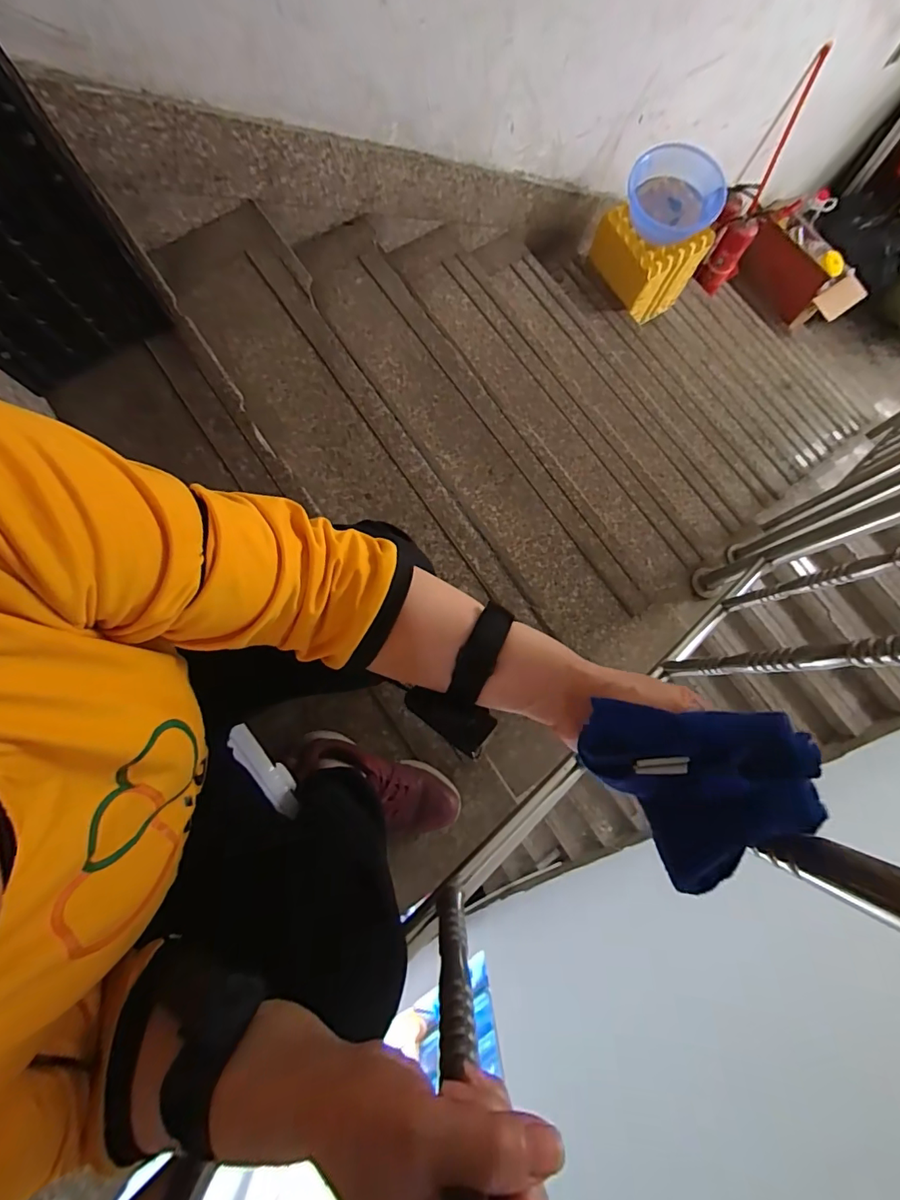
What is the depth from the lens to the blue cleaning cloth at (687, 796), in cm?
26.5
